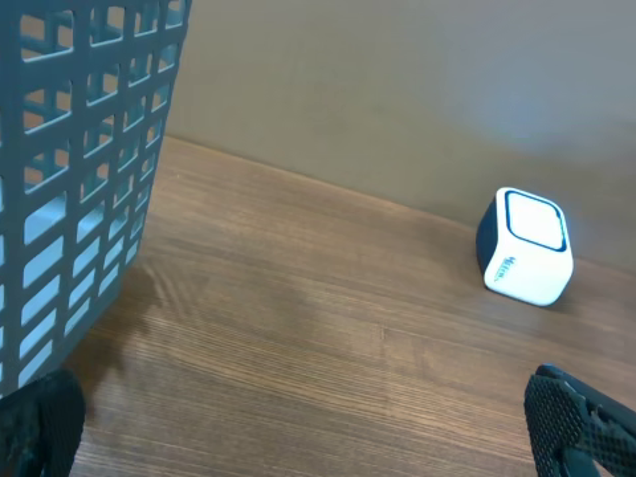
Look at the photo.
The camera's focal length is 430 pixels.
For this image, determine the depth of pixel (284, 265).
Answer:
42.9 centimetres.
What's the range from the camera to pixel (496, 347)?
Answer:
41.3 centimetres.
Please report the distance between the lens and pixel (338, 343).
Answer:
35.9 centimetres.
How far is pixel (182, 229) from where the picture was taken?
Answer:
43.2 centimetres.
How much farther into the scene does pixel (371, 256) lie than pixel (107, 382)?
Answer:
22.1 centimetres.
